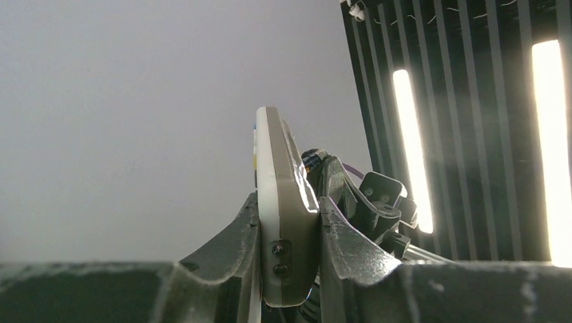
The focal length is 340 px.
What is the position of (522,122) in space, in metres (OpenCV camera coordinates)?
(1.204, -0.199, 1.688)

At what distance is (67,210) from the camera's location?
0.706 metres

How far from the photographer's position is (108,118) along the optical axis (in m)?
0.728

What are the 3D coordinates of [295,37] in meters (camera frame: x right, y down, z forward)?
(0.025, -0.328, 0.901)

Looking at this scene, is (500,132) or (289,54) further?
(500,132)

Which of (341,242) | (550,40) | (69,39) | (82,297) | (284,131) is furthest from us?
(550,40)

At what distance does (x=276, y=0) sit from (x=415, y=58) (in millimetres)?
1547

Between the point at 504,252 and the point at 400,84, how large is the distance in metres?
1.206

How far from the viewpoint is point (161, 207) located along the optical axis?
78.4 cm

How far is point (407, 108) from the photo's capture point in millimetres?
2279

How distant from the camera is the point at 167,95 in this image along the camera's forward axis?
30.53 inches

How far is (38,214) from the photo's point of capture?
2.249ft

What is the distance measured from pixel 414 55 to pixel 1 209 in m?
2.143

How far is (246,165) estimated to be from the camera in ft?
2.840

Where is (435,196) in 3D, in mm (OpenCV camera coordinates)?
(1023, 239, 2303)

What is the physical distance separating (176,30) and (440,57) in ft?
5.615

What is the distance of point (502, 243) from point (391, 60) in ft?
4.381

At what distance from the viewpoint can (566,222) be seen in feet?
5.119

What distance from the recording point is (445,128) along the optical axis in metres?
2.081

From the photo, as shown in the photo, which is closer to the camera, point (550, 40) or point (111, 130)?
point (111, 130)

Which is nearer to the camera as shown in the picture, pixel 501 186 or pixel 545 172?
pixel 545 172

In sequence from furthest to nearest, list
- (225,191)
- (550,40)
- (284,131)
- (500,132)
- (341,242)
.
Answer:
(500,132) → (550,40) → (225,191) → (284,131) → (341,242)

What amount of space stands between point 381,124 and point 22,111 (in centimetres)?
227.7
